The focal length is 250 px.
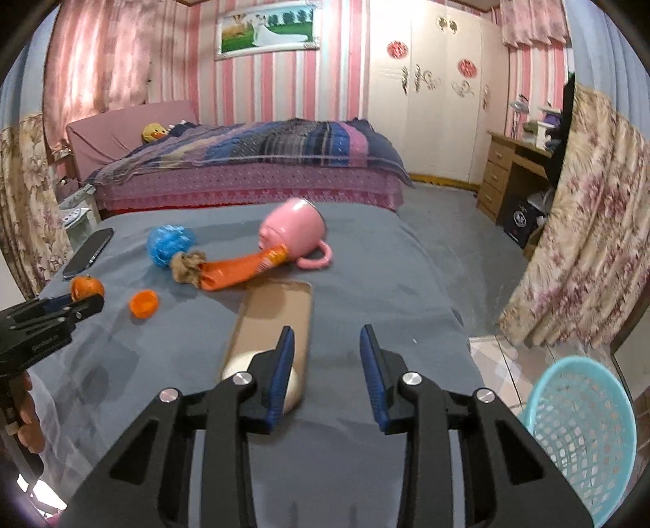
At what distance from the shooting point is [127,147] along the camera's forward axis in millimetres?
1537

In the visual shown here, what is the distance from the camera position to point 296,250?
317mm

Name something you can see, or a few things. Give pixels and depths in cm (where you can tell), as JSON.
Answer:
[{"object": "orange cap", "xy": [143, 303], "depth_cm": 25.5}, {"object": "light blue basket", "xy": [581, 430]}, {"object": "pink pig mug", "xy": [294, 233], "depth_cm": 30.9}]

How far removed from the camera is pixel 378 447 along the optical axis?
0.497ft

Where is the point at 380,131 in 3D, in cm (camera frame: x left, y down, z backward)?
(-53.1, -132.0, -215.0)

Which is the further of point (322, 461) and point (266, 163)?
point (266, 163)

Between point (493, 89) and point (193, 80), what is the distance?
3581mm

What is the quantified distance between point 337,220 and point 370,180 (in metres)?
0.785

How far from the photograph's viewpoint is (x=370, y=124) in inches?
83.26

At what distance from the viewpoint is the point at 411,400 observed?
6.5 cm

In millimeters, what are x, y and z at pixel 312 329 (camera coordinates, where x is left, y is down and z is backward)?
(13, 63, -246)

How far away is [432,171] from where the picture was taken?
2330 mm

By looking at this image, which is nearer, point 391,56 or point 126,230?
point 126,230

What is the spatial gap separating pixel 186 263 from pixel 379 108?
2.403 metres

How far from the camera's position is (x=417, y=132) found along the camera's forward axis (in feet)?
6.936

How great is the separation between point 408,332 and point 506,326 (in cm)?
77.0

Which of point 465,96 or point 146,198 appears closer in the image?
point 146,198

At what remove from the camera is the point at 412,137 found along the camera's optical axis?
2152 mm
